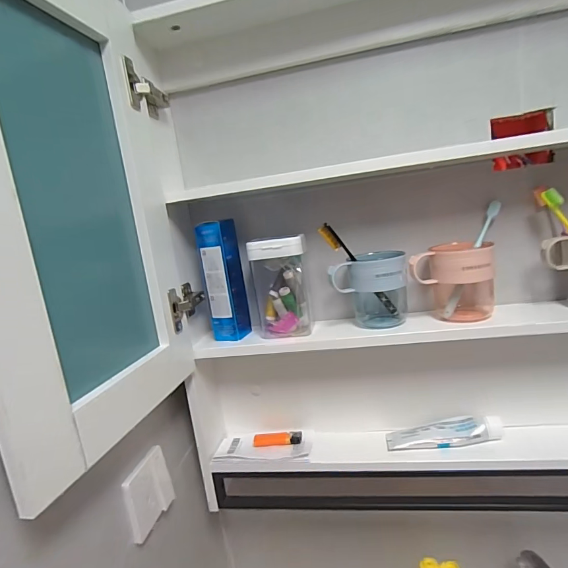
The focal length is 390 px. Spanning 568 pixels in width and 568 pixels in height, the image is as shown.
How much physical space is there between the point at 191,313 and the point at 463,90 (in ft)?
1.68

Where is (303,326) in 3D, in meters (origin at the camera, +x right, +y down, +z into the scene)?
(0.030, 0.065, 0.590)

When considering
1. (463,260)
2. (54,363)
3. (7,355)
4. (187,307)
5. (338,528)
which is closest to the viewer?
(7,355)

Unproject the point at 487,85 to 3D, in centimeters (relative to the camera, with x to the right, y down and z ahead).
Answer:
(28.0, -27.3, 53.7)

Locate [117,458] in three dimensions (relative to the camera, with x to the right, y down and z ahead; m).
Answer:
(-0.202, 0.211, 0.468)

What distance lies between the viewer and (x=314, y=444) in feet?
2.06

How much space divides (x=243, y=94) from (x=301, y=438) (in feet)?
1.85

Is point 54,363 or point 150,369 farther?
point 150,369

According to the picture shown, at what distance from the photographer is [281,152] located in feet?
2.10

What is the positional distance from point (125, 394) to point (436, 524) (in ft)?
2.08

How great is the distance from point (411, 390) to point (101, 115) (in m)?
0.59

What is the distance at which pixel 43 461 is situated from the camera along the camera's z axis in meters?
0.32

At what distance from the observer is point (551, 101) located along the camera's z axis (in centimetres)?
53.8

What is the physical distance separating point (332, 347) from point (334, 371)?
0.05 m

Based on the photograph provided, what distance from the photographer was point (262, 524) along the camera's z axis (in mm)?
768

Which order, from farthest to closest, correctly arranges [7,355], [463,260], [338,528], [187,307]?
[338,528]
[187,307]
[463,260]
[7,355]

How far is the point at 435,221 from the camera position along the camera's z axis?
2.073 feet

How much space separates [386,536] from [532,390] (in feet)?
1.29

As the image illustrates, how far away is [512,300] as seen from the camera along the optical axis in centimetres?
59.4

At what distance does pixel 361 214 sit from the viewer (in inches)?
25.70

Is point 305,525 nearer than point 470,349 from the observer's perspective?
No

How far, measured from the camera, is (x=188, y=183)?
64.5 centimetres

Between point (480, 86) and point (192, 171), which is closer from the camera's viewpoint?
point (480, 86)
